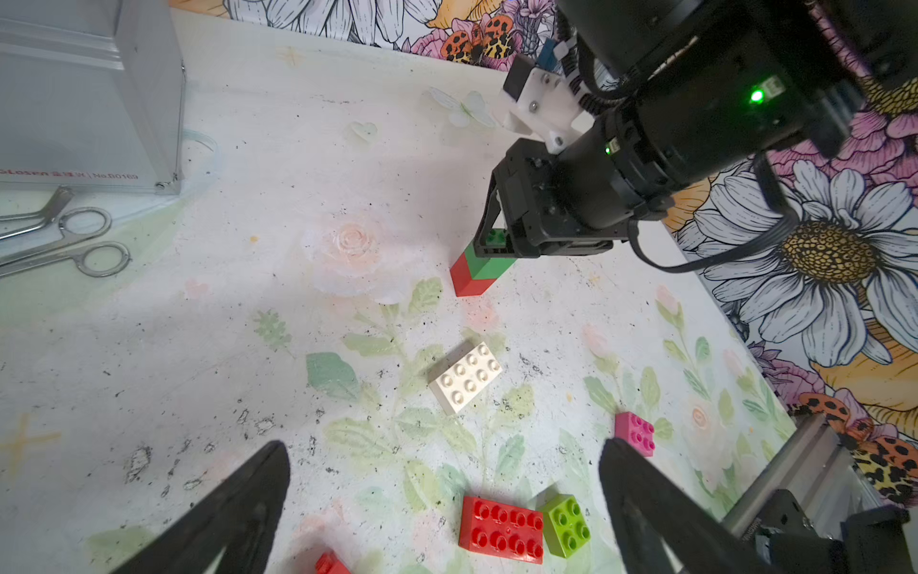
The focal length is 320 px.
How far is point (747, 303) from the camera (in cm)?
57.5
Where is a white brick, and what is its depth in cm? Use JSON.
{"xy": [476, 369], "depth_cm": 29.7}
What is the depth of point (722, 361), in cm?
47.6
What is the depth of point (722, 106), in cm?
13.6
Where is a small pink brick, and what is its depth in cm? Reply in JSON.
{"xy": [632, 429], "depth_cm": 33.6}
